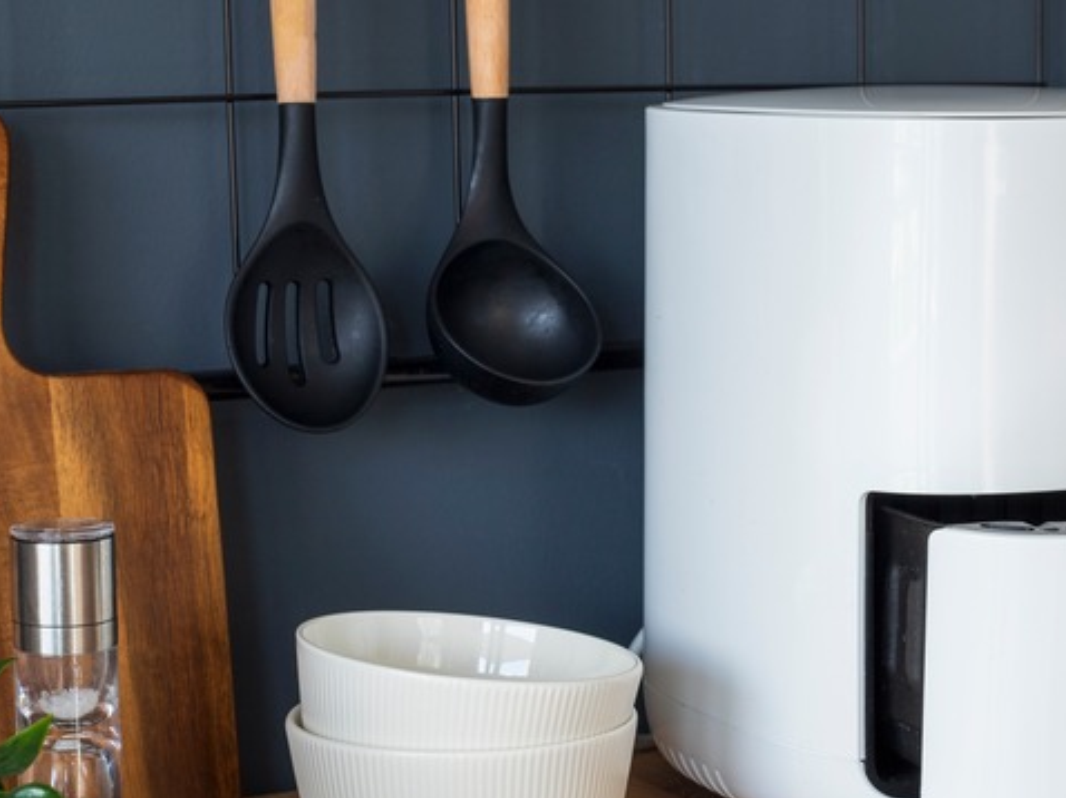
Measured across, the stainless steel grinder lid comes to four centimetres.
